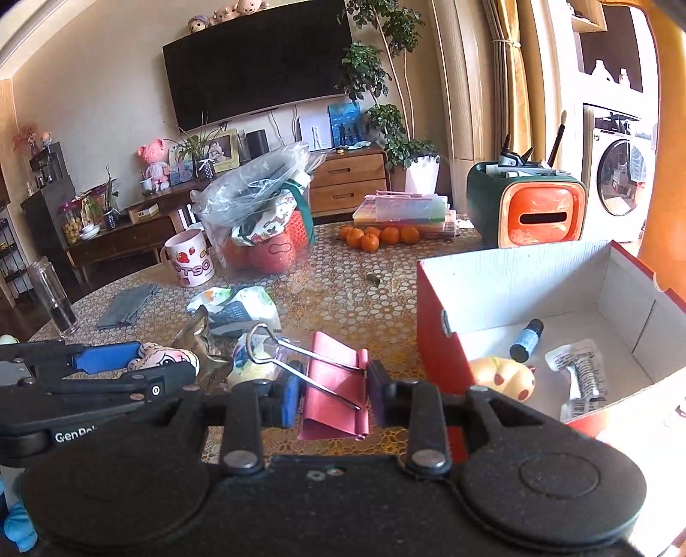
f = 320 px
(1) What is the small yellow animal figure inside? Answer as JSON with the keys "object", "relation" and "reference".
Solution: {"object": "small yellow animal figure", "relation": "in", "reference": "open red and white box"}
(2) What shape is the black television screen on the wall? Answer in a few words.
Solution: A wide rectangle
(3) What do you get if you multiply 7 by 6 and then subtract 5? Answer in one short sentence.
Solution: You get 37.
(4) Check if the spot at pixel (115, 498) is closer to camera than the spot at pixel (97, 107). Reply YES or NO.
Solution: YES
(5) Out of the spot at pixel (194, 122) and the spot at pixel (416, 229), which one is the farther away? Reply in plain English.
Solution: The spot at pixel (194, 122), by depth.
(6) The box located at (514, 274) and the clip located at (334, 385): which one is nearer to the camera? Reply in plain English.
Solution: The clip is nearer the lens.
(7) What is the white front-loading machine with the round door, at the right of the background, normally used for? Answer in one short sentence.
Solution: It is normally used for washing clothes.
